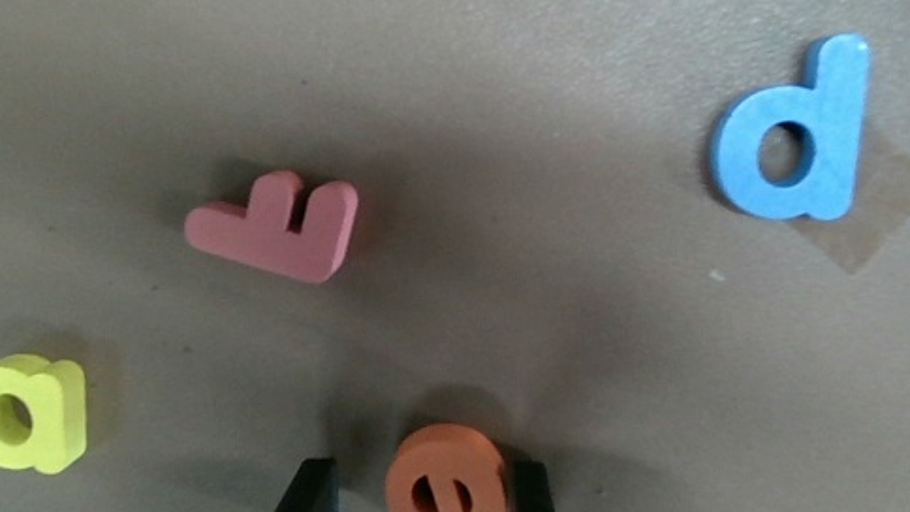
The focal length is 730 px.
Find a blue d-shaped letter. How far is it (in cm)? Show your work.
Position in the image: (824, 106)
Edges: (722, 115), (861, 132)
Apparent size = √((861 − 722)² + (132 − 115)²) = 140 px
Real size ≈ 2.5 cm
Distance = focal length × real size ÷ apparent size = 730 × 2.5 ÷ 140 = 13.0 cm
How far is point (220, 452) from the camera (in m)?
0.162
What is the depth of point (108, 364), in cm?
16.1
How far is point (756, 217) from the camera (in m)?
0.141
